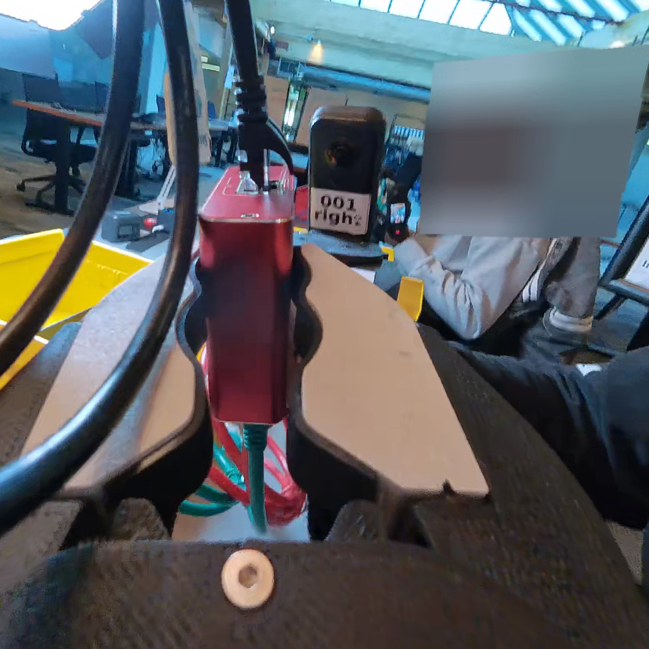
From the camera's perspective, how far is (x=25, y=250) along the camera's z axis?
1.491ft

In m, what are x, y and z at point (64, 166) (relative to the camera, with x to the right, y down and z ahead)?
(-2.042, -1.235, 3.018)

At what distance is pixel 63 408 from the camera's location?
0.07 metres

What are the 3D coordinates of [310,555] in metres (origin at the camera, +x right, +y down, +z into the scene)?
(-0.002, 0.027, 0.056)

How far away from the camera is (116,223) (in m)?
0.83

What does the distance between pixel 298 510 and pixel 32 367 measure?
25.8cm

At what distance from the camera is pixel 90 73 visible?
3.93m

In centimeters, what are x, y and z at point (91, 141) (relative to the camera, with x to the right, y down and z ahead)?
(-211.3, -165.5, 350.4)

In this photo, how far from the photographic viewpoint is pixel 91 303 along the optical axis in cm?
51.6

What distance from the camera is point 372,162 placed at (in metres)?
0.27

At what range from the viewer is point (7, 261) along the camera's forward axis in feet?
1.43

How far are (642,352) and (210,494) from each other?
1.315 feet

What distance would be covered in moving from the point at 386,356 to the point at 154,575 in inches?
2.18

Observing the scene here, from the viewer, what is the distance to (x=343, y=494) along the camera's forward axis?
0.07 meters

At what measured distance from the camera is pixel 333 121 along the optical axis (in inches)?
9.99
